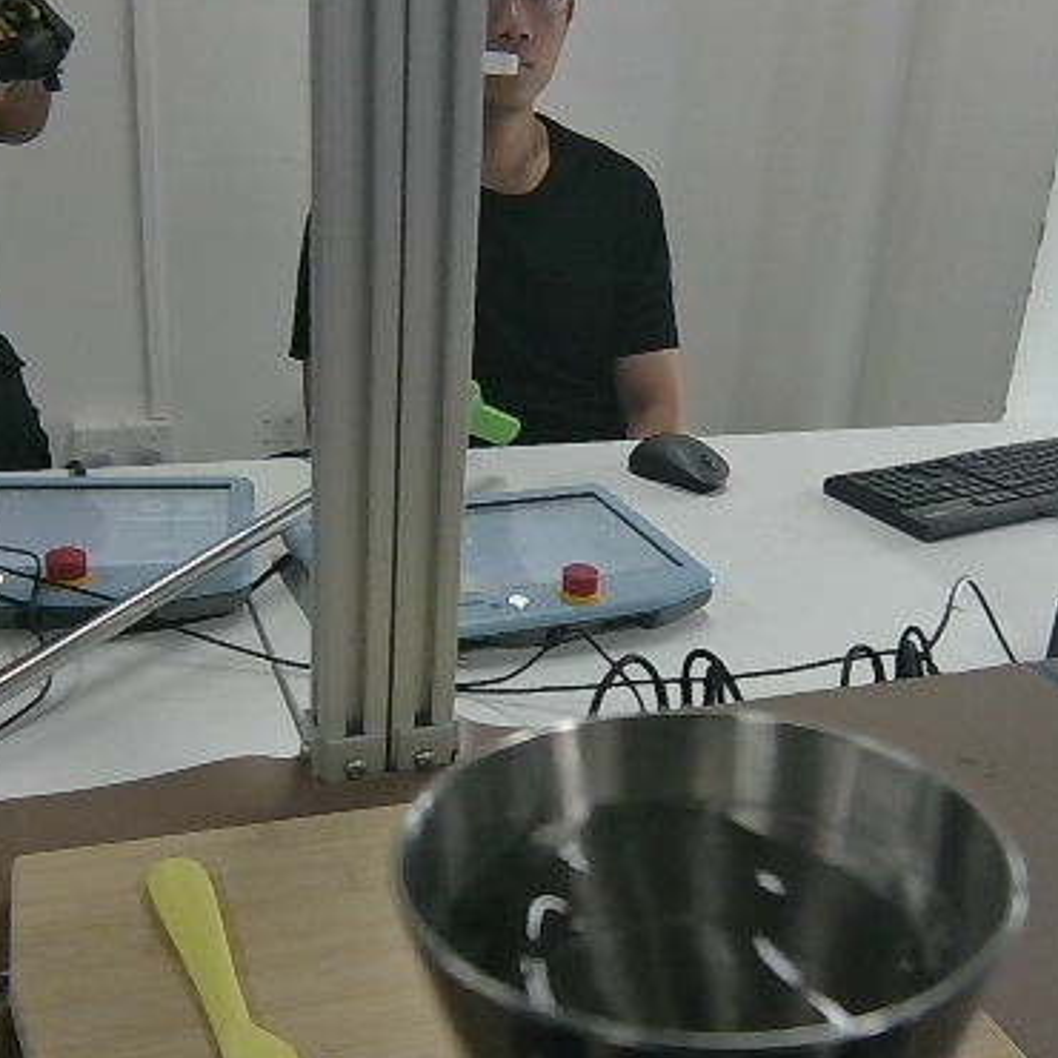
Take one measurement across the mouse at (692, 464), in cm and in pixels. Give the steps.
Actual span ≈ 9.4 cm
Edges: (638, 446), (728, 476)
Span in the image = √((728 - 638)² + (476 - 446)²) = 95 px
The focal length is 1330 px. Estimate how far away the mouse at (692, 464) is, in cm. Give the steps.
Depth = focal length × actual span / span in the image = 1330 × 9.4 / 95 = 131.6 cm
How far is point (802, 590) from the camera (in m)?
1.107
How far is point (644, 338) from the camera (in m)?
1.627
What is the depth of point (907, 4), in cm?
241.2
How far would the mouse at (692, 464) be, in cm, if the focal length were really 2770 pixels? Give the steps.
Depth = focal length × actual span / span in the image = 2770 × 9.4 / 95 = 274.1 cm
